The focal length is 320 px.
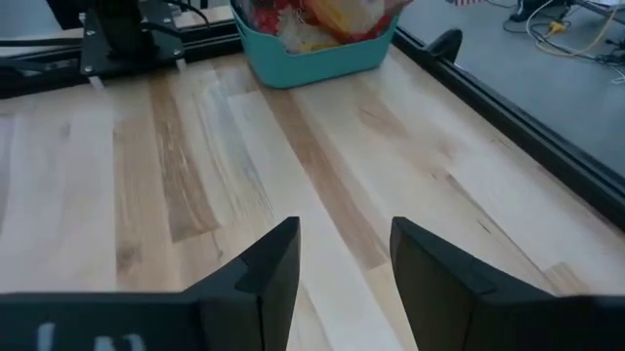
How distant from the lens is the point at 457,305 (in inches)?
2.51

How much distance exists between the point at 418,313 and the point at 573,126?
2.075 m

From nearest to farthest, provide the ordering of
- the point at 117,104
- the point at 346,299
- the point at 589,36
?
the point at 346,299
the point at 117,104
the point at 589,36

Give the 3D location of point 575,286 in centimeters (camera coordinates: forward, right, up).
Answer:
(24.0, 19.7, -8.3)

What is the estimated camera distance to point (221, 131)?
1.150 feet

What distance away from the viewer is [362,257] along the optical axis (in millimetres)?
254

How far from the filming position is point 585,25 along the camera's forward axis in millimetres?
2418

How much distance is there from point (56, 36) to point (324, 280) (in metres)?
0.553

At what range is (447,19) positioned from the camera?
2499 millimetres

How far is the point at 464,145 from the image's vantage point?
341mm

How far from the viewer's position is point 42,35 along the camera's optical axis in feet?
1.558

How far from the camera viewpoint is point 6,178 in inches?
11.85

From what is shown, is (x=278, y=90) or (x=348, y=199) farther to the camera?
(x=278, y=90)

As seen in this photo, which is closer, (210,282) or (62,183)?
(210,282)

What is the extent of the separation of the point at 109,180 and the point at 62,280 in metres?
0.099

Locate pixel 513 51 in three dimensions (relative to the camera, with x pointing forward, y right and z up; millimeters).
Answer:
(2177, 1356, 874)

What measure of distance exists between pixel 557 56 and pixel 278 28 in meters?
2.544
